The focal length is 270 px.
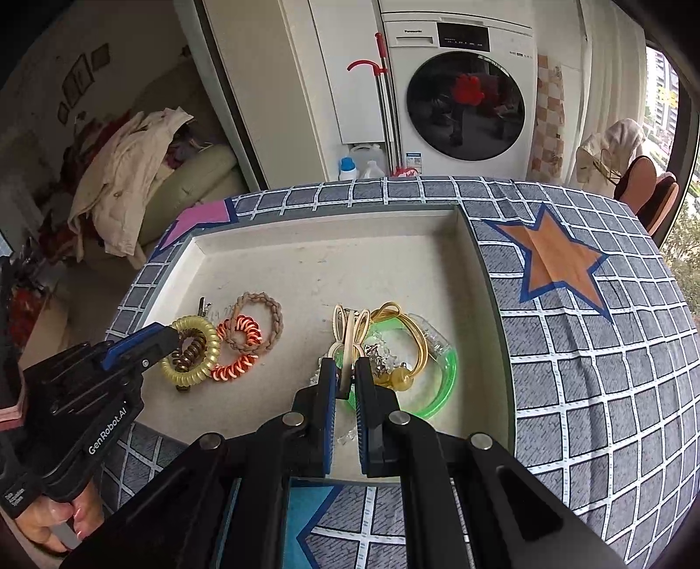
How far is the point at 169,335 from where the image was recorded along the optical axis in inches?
6.35

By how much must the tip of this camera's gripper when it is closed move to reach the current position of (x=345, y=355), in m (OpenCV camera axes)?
(0.000, -0.008, 0.003)

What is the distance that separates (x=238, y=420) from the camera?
166mm

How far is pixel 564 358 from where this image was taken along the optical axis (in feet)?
0.48

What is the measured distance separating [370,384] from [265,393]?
0.351ft

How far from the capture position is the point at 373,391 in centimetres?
9.4

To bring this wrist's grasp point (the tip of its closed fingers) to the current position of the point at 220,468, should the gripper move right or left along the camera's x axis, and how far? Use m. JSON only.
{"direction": "left", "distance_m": 0.035}

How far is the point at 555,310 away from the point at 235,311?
266 mm

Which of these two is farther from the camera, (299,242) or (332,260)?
(299,242)

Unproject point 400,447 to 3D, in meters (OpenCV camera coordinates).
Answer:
(0.017, 0.044, 0.070)

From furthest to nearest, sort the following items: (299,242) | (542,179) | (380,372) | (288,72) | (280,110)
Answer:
(542,179) → (280,110) → (288,72) → (299,242) → (380,372)

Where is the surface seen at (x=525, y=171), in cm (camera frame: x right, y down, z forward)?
(84.7, -58.9, 93.2)

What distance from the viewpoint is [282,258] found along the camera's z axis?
0.26m

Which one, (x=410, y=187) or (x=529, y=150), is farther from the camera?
(x=529, y=150)

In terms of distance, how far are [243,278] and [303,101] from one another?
76.0 cm

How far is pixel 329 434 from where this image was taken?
76 millimetres

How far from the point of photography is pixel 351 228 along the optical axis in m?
0.25

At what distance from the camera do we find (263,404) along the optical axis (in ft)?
0.56

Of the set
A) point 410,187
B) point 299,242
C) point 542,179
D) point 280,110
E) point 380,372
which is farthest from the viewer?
point 542,179

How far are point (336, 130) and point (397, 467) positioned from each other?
125.6cm

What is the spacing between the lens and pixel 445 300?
0.649ft

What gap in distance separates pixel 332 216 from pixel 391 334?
0.406ft

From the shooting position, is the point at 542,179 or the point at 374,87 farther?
the point at 542,179

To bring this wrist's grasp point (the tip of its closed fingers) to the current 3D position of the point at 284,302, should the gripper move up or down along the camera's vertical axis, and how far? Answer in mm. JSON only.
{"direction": "up", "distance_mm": 33}

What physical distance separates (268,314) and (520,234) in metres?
0.26

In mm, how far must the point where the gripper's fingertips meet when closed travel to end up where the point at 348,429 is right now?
50

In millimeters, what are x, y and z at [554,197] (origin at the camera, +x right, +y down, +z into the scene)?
(274, -132, 251)
